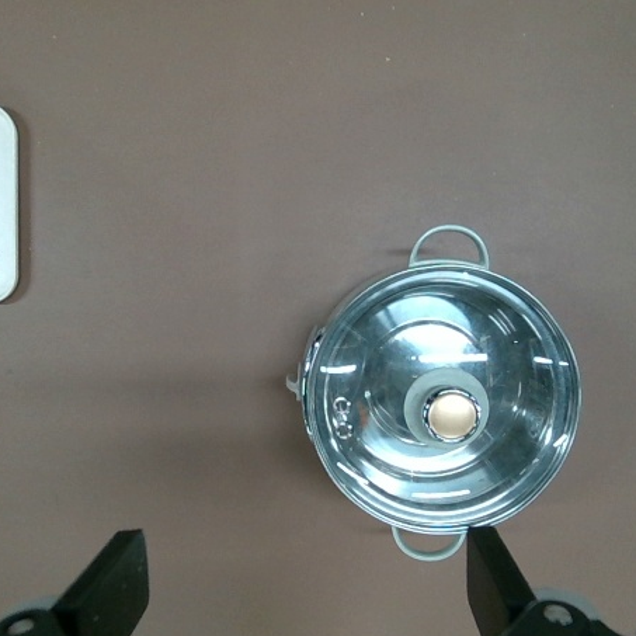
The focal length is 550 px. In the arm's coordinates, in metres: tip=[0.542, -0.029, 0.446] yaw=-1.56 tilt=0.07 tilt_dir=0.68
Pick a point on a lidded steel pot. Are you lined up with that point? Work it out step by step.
Lidded steel pot: pixel (440, 399)
Going straight down, the gripper lands at: (345, 377)
Gap right in the picture ≈ 0.078 m
Gap up in the picture ≈ -0.006 m
Picture right, in the arm's axes = (cos(yaw), sin(yaw)) = (cos(-1.56), sin(-1.56)) = (0.011, -1.000)
Picture up, in the arm's axes = (-sin(yaw), cos(yaw)) = (1.000, 0.011)
Move = gap right · picture right + gap up · picture up = 0.078 · (0.011, -1.000) + (-0.006) · (1.000, 0.011) = (-0.005, -0.078) m
Goal = tip + move = (0.542, -0.029) + (-0.005, -0.078) = (0.537, -0.107) m
Length of the move = √((-0.005)² + (-0.078)²) = 0.078 m
Lined up (within 0.02 m)? 0.078 ≥ 0.02, so no
